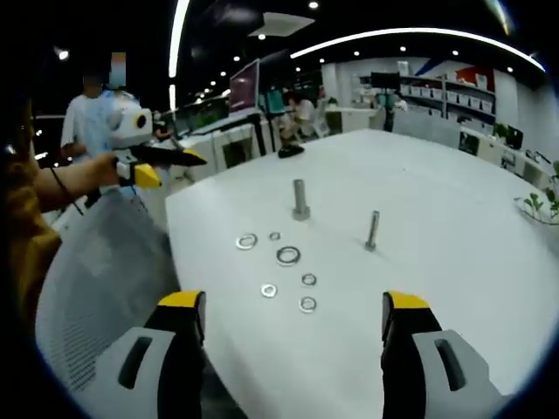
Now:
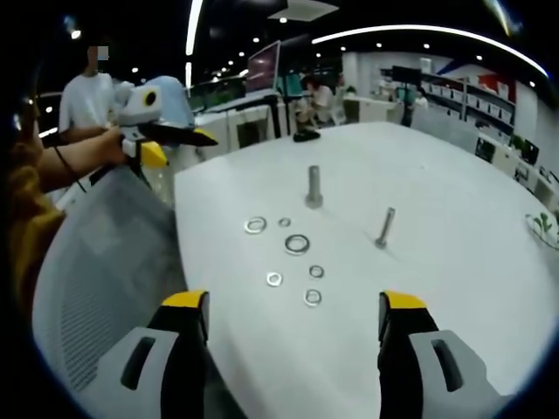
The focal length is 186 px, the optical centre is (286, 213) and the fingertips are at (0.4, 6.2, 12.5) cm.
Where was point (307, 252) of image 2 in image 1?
[298, 262]
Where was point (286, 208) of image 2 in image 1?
[275, 222]
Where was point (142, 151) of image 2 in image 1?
[136, 173]
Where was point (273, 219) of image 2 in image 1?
[264, 234]
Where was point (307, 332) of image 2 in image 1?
[306, 338]
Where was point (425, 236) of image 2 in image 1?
[414, 234]
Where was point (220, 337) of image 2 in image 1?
[222, 350]
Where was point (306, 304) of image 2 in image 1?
[302, 311]
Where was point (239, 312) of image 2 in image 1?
[238, 323]
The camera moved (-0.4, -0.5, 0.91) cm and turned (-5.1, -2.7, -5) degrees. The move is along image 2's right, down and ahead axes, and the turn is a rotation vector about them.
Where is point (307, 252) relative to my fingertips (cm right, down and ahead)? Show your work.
Match in image 1: (298, 262)
Lens distortion: small
Corrected for the turn = (298, 262) rotated by (5.1, 2.7, 5) degrees = (303, 246)
Shift in y = 246 - 252 = -6 px, too small to triangulate
Depth by eye ≈ 23.0 cm
Right of the camera ≈ 2.6 cm
Down from the camera ≈ 5.0 cm
From the fingertips = (right, down, depth) - fingertips = (2.6, 5.0, 23.0) - (0.4, 6.2, 12.5) = (2.2, -1.2, 10.5) cm
Between the fingers? no
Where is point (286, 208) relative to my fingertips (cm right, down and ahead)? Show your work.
Match in image 1: (275, 222)
Lens distortion: small
Corrected for the turn = (275, 222) rotated by (5.1, 2.7, 5) degrees = (284, 205)
Shift in y = 205 - 208 = -3 px, too small to triangulate
Depth by eye ≈ 31.0 cm
Right of the camera = (x - centre x) · depth / focal length = (286 - 286) · 31.0 / 186 = 0.0 cm
Down from the camera = (y - centre y) · depth / focal length = (208 - 213) · 31.0 / 186 = -0.8 cm
From the fingertips = (right, down, depth) - fingertips = (0.0, -0.8, 31.0) - (0.4, 6.2, 12.5) = (-0.4, -7.0, 18.5) cm
Between the fingers? no
